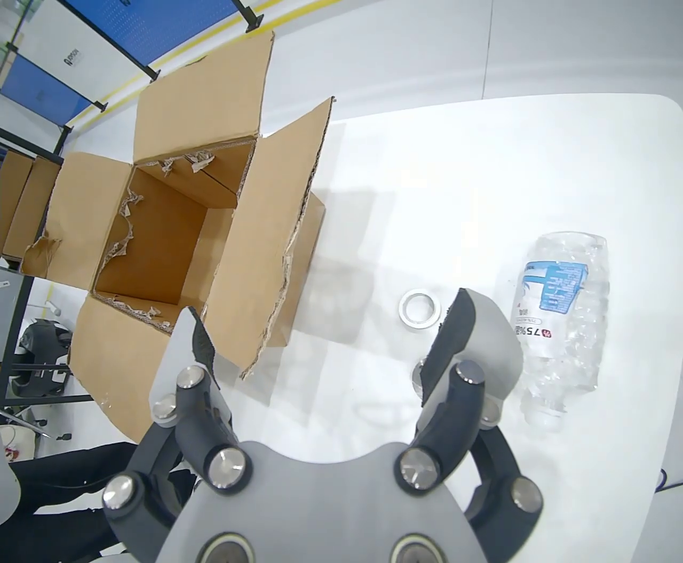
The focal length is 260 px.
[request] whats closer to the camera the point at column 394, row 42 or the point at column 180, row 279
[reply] the point at column 180, row 279
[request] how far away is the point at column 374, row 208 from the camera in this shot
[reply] ~37.7 centimeters
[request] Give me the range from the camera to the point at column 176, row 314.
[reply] ~39.8 centimeters
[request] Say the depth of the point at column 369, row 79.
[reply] ~125.6 centimeters
